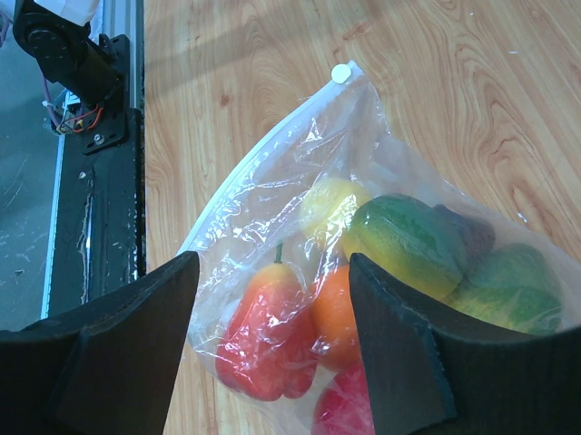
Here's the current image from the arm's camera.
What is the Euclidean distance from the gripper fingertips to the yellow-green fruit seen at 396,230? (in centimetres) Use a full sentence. Distance from the claw tips to the yellow-green fruit seen at 396,230 is estimated at 9cm.
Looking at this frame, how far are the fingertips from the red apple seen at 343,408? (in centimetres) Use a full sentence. The straight-line distance between the gripper tips and the red apple seen at 343,408 is 12cm.
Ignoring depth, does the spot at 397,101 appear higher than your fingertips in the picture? Yes.
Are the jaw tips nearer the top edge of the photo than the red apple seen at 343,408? Yes.
